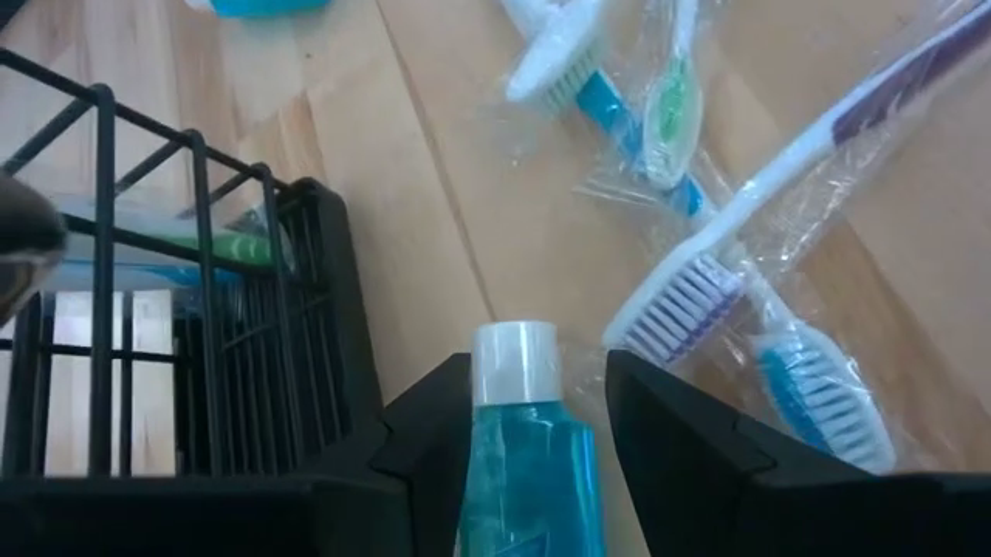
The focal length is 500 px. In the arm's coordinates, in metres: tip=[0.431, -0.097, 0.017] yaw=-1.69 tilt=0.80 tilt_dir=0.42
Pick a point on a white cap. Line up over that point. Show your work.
White cap: at (517, 365)
Spot straight below the gripper: (545, 370)
Offset right in the image ~ -0.004 m
Offset up in the image ~ 0.001 m
Image right, in the arm's axes = (cos(yaw), sin(yaw)) = (cos(-1.69), sin(-1.69)) = (-0.119, -0.993)
Image up, in the arm's axes = (-sin(yaw), cos(yaw)) = (0.993, -0.119)
Move = offset right * image right + offset up * image up = -0.004 * (-0.119, -0.993) + 0.001 * (0.993, -0.119) = (0.001, 0.004) m
Goal = tip + move = (0.431, -0.097) + (0.001, 0.004) = (0.432, -0.093) m
Distance to move = sqrt(0.001**2 + 0.004**2) = 0.004 m
Already lined up (within 0.02 m)? 0.004 < 0.02, so yes
